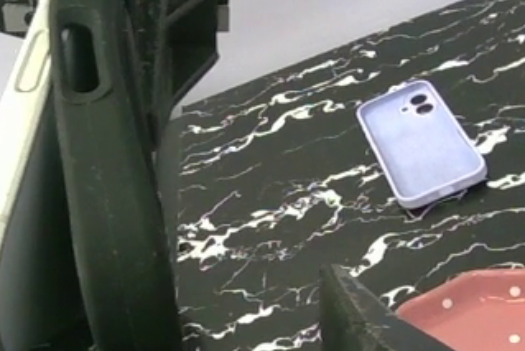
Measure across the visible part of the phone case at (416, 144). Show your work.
Physical size ≈ 7.5 cm
Edges: (380, 163), (457, 125)
Apparent size = √((457 - 380)² + (163 - 125)²) = 86 px
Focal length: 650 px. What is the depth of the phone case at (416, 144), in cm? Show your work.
Depth = focal length × physical size / apparent size = 650 × 7.5 / 86 = 56.7 cm
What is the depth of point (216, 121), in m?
0.733
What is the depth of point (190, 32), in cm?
21.3
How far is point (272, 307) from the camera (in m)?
0.510
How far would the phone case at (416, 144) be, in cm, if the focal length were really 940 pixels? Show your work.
Depth = focal length × physical size / apparent size = 940 × 7.5 / 86 = 82.0 cm
